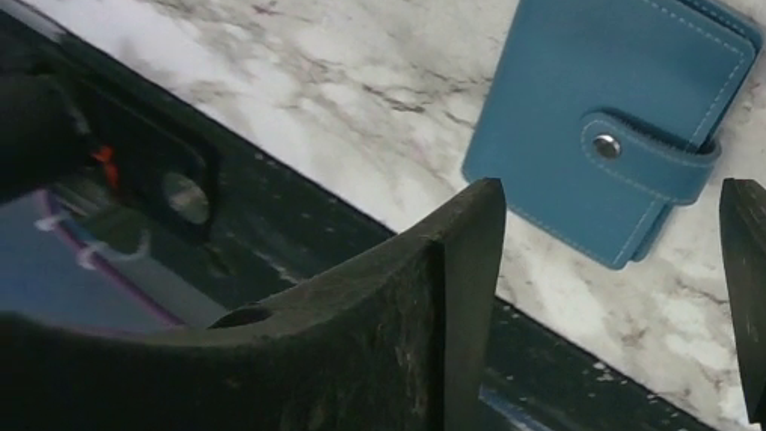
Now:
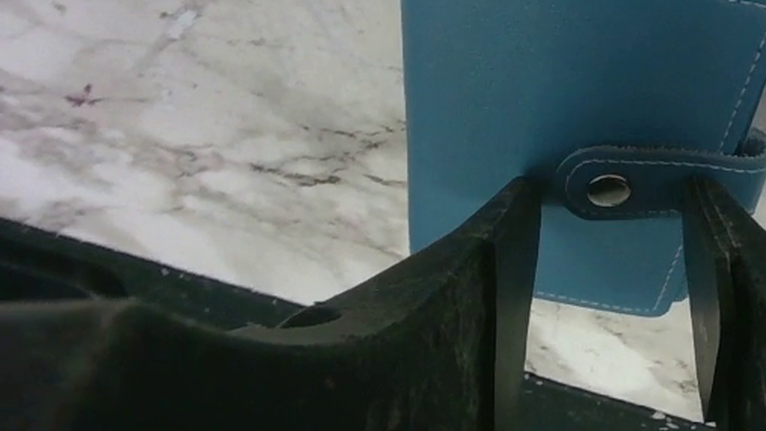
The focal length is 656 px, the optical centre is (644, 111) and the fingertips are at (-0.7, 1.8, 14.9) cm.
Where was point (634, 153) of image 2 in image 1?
[637, 127]
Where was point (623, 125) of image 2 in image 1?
[635, 107]
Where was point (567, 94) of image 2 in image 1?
[605, 76]
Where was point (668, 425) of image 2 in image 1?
[605, 376]
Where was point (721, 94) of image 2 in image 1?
[698, 103]
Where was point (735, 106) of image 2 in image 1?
[705, 114]
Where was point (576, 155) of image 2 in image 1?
[592, 116]
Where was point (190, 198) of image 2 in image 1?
[308, 101]
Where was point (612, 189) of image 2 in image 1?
[609, 147]
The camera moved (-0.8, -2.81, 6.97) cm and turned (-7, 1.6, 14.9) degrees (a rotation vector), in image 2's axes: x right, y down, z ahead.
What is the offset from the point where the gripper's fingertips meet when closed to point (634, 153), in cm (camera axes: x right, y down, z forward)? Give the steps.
In image 1: (637, 127)
Lens distortion: small
With the camera's turn undone = (637, 127) rotated by (7, -1.6, -14.9) degrees = (613, 51)
Parallax in y = 51 − 153 = -102 px
Pixels from centre = 51 − 111 = -60 px
Depth = (focal length × move down − pixels from centre × move ahead) ÷ parallax = (656 × (-2.81) − (-60) × 6.97) ÷ (-102) = (-1843.36 − (-418.2)) ÷ (-102) = -1425.16 ÷ (-102) = 14.0 cm
Right of the camera = (x − centre x) × depth ÷ focal length = (634 − 644) × 14.0 ÷ 656 = -0.2 cm
Down from the camera = (y − centre y) × depth ÷ focal length = (153 − 111) × 14.0 ÷ 656 = 0.9 cm
Offset = (right, down, depth) − fingertips = (-0.2, 0.9, 14.0) − (-0.7, 1.8, 14.9) = (0.5, -0.9, -0.9) cm
Between the fingers? maybe
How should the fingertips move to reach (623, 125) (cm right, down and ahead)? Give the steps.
In image 1: (635, 107)
Lens distortion: small
With the camera's turn undone = (635, 107) rotated by (7, -1.6, -14.9) degrees = (606, 32)
Parallax in y = 32 − 125 = -93 px
Pixels from centre = 32 − 111 = -79 px
Depth = (focal length × move down − pixels from centre × move ahead) ÷ parallax = (656 × (-2.81) − (-79) × 6.97) ÷ (-93) = (-1843.36 − (-550.63)) ÷ (-93) = -1292.73 ÷ (-93) = 13.9 cm
Right of the camera = (x − centre x) × depth ÷ focal length = (623 − 644) × 13.9 ÷ 656 = -0.4 cm
Down from the camera = (y − centre y) × depth ÷ focal length = (125 − 111) × 13.9 ÷ 656 = 0.3 cm
Offset = (right, down, depth) − fingertips = (-0.4, 0.3, 13.9) − (-0.7, 1.8, 14.9) = (0.3, -1.5, -1.0) cm
Between the fingers? maybe
